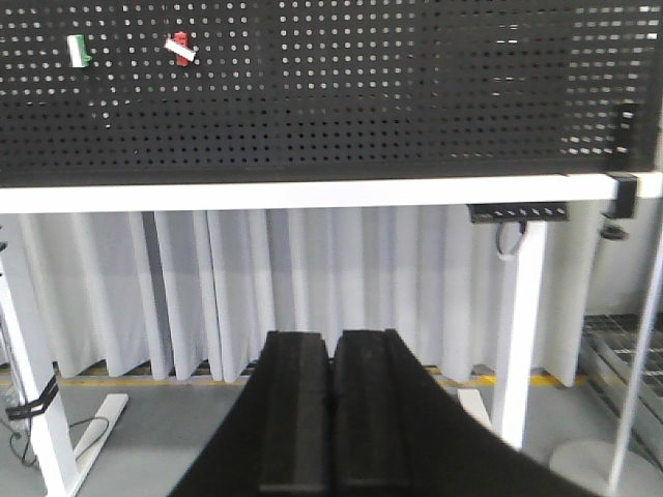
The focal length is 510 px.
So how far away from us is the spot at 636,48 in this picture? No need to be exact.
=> Depth: 66 cm.
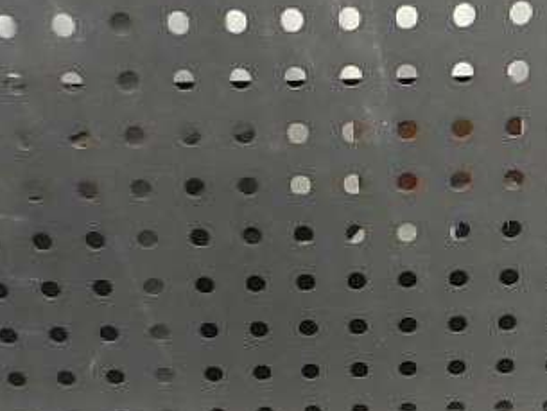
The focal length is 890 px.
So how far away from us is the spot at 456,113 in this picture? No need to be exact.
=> Depth: 26 cm.
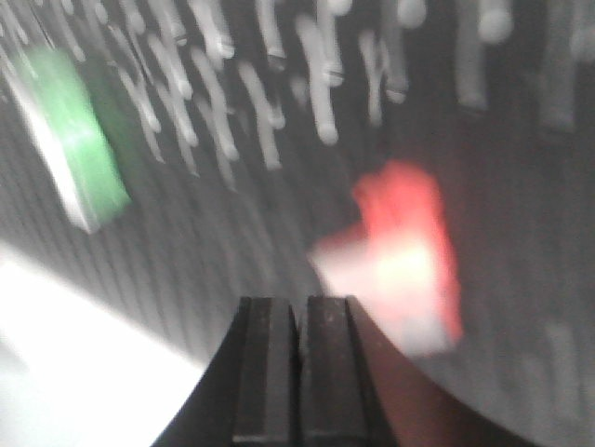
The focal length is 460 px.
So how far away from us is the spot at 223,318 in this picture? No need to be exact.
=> Depth: 24 cm.
